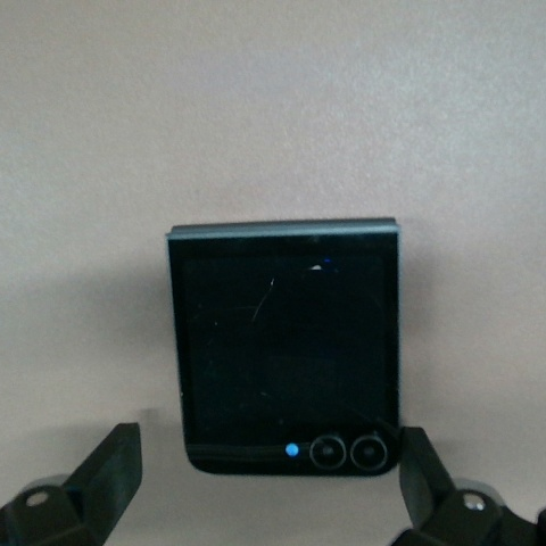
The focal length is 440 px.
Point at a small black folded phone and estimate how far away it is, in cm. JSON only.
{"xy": [283, 346], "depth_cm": 14.1}
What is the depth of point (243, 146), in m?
0.147
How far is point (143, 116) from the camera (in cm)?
14.8
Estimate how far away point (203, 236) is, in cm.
13.9
